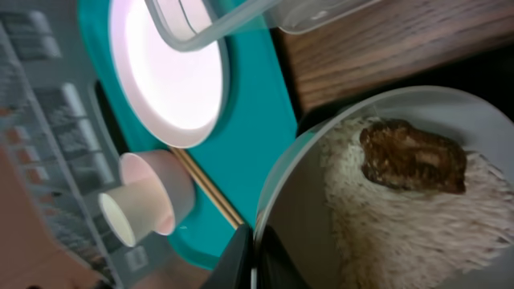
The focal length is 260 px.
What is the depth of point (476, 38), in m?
0.135
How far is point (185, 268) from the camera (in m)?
0.463
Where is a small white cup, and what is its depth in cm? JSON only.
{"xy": [145, 207], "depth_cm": 31.6}
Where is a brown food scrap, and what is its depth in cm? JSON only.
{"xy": [414, 160], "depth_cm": 10.7}
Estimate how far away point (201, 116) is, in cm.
28.0
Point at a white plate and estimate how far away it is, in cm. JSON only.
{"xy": [173, 81], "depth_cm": 28.9}
